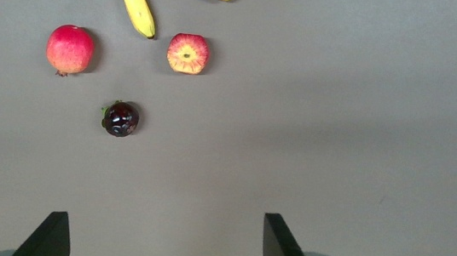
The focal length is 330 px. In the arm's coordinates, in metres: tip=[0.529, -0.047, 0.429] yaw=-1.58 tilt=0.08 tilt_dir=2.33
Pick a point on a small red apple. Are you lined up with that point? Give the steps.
Small red apple: pixel (188, 53)
Spot straight below the gripper: (195, 105)
Offset right in the image ≈ -0.007 m
Offset up in the image ≈ 0.092 m
Image right, in the arm's axes = (cos(yaw), sin(yaw)) = (cos(-1.58), sin(-1.58)) = (-0.009, -1.000)
Image up, in the arm's axes = (-sin(yaw), cos(yaw)) = (1.000, -0.009)
Move = offset right · image right + offset up · image up = -0.007 · (-0.009, -1.000) + 0.092 · (1.000, -0.009) = (0.092, 0.006) m
Target = tip + move = (0.529, -0.047) + (0.092, 0.006) = (0.621, -0.041) m
Distance to move = √(0.092² + 0.006²) = 0.092 m
Lined up (within 0.02 m)? 0.092 ≥ 0.02, so no
